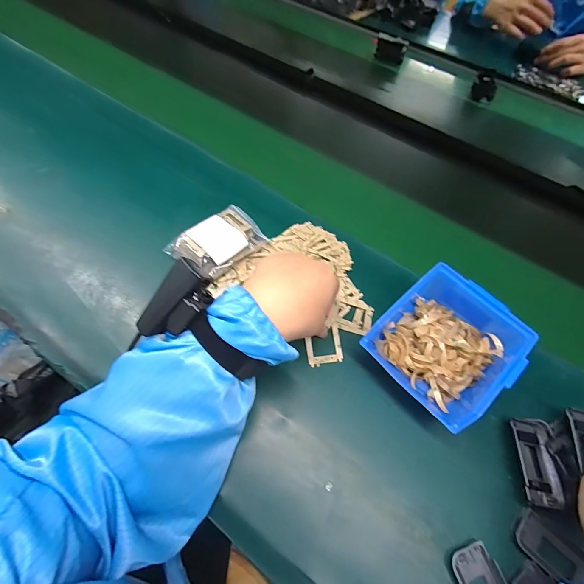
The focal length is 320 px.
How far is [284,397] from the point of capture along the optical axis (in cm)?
34.7

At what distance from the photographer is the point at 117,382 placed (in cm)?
25.5

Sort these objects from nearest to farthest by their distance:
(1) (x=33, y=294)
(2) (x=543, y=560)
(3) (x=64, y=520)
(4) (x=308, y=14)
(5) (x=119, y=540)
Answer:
(3) (x=64, y=520) → (5) (x=119, y=540) → (2) (x=543, y=560) → (1) (x=33, y=294) → (4) (x=308, y=14)

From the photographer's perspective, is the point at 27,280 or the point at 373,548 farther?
the point at 27,280

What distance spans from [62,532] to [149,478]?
57mm

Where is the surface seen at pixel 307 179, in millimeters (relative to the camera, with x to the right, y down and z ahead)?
(38, -281, 809)

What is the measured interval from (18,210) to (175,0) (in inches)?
40.90

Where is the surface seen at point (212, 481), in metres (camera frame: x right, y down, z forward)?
(-0.070, 0.168, 0.287)

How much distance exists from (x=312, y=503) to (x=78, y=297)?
0.344m

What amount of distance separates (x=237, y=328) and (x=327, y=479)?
0.586ft

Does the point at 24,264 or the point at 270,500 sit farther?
the point at 24,264

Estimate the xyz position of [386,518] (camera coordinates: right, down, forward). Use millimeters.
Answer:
(87, 209, 299)

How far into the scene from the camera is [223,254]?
0.404m

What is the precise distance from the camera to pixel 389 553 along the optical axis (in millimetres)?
284

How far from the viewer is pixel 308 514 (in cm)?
30.0

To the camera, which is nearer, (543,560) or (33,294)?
(543,560)

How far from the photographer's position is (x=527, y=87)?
729mm

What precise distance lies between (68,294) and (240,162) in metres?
0.507

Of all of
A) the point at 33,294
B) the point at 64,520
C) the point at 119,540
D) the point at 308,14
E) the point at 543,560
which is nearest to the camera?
the point at 64,520

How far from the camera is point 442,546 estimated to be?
290 mm

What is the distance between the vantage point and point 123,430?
0.242 m

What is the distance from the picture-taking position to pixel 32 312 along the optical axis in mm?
374

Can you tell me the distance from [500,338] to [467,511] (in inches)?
6.93
